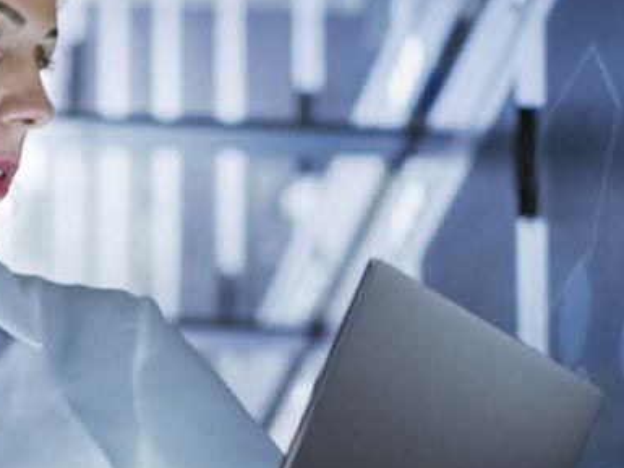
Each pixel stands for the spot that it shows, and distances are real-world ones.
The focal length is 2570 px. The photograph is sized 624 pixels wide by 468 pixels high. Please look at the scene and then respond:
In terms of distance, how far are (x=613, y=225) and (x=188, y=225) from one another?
2.50 meters

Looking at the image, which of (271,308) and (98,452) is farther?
(271,308)

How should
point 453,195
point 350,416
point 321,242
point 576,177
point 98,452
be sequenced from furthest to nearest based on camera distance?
point 321,242, point 453,195, point 576,177, point 98,452, point 350,416

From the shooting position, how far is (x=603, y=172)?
3.76 meters

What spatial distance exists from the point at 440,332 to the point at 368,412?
0.33 feet

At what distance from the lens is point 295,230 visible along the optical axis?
6.11 m

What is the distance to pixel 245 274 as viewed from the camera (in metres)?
6.38

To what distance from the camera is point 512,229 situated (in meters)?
4.49

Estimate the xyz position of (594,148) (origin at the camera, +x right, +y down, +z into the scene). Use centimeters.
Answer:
(42, -13, 385)

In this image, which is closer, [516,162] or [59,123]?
[516,162]

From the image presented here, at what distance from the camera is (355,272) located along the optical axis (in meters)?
6.27

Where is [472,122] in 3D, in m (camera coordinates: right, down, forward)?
(0.31, -0.22, 4.99)

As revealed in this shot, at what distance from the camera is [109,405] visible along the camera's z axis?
2381 mm

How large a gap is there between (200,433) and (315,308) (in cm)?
409

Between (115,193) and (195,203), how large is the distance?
0.20 meters

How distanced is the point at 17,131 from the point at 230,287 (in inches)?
155

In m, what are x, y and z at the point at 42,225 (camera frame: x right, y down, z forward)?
(-0.64, -0.02, 6.10)

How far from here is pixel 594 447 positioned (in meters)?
3.82

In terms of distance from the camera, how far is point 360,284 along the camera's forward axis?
1779 millimetres

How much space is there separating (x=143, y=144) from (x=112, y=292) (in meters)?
3.02

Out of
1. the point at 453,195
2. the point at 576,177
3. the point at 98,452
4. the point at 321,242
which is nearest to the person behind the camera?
the point at 98,452

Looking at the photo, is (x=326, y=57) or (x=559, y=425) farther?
(x=326, y=57)

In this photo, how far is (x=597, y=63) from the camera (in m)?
3.81
